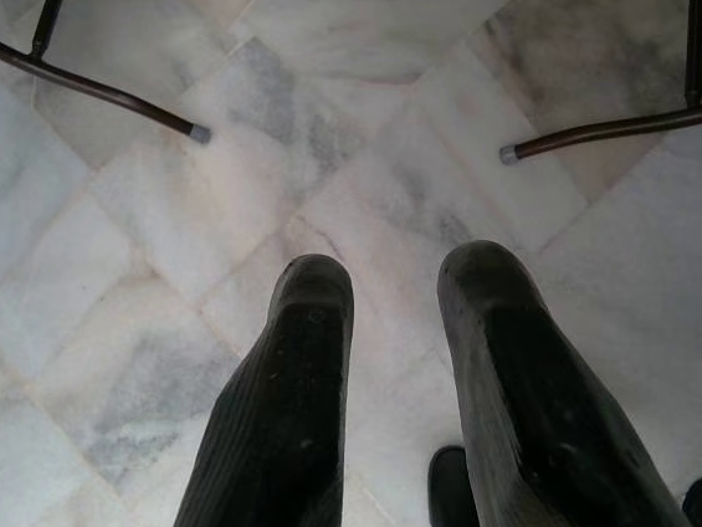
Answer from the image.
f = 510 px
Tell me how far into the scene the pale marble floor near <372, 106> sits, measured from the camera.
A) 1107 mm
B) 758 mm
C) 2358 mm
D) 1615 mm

B)

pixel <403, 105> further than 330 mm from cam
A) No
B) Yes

B)

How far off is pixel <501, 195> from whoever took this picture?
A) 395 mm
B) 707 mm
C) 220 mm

B)

